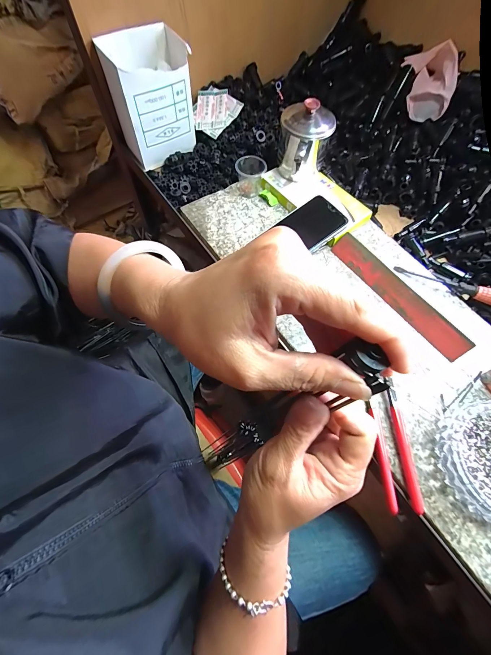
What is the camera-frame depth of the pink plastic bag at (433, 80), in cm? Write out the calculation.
Edge pixels: (435, 46), (435, 121)
Real span parallel to the image plane ≈ 13.8 cm
Apparent span = 121 − 46 = 75 px
Focal length ≈ 280 px
Depth = focal length × real span ÷ apparent span = 280 × 13.8 ÷ 75 = 51.5 cm
